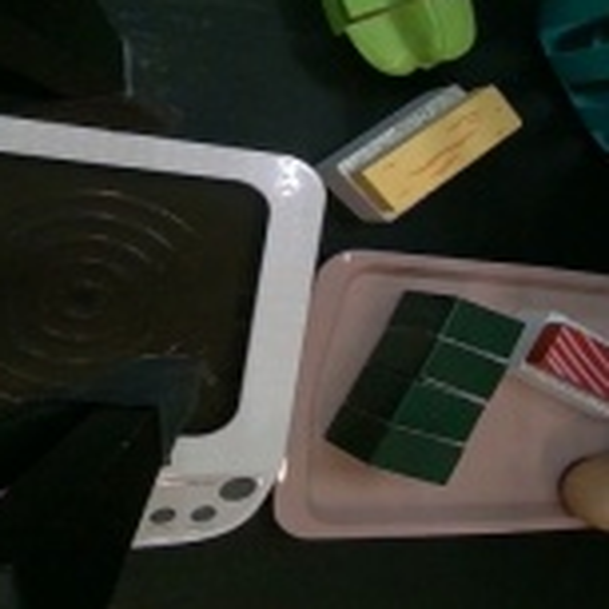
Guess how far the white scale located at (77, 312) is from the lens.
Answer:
Approximately 25.9 cm.
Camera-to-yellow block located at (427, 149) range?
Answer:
Approximately 30.9 cm.
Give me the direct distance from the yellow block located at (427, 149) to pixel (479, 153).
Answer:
Approximately 2.5 cm.
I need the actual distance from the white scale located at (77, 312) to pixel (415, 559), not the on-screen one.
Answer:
Approximately 21.3 cm.
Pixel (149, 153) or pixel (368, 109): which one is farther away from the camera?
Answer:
Pixel (368, 109).
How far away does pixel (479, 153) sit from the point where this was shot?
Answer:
Approximately 32.1 cm.
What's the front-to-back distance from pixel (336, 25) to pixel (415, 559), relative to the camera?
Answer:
Approximately 5.9 cm.
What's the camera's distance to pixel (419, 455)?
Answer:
Approximately 31.8 cm.
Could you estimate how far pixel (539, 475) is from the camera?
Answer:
Approximately 39.1 cm.
